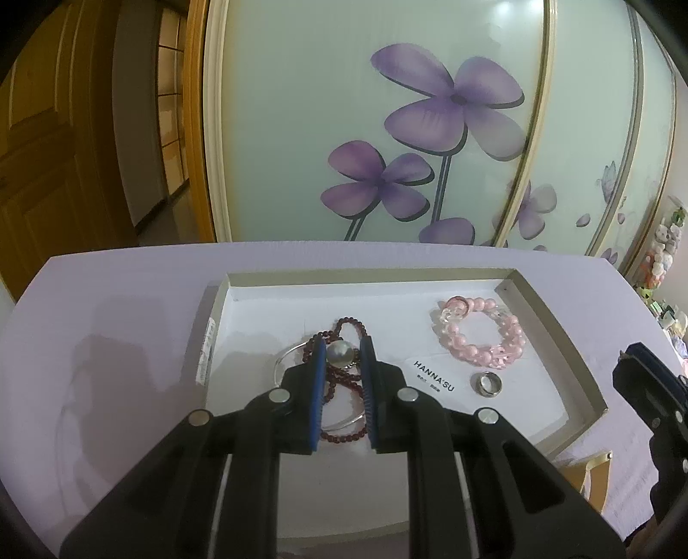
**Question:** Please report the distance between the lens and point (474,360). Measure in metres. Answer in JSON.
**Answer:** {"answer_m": 0.184}

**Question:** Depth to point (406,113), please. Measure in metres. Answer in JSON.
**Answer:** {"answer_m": 0.488}

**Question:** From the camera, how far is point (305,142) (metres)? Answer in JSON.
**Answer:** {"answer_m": 0.511}

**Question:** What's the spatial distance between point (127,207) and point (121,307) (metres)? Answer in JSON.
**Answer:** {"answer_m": 1.676}

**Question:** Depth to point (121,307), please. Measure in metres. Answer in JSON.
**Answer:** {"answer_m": 0.188}

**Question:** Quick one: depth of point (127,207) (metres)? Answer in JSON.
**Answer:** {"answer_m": 1.247}

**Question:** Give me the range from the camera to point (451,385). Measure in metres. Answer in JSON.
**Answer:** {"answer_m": 0.169}

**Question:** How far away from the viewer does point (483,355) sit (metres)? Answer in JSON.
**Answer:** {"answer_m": 0.182}

